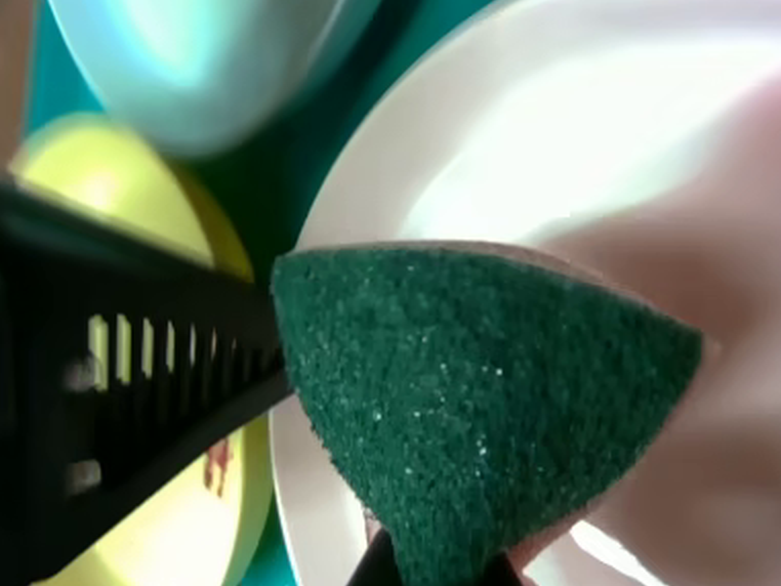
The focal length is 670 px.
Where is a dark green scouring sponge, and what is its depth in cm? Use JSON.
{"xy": [490, 375], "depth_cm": 7.9}
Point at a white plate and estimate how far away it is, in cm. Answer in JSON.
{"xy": [777, 132], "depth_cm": 10.3}
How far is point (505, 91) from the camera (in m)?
0.130
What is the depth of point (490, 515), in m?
0.076
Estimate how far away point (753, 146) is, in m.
0.105
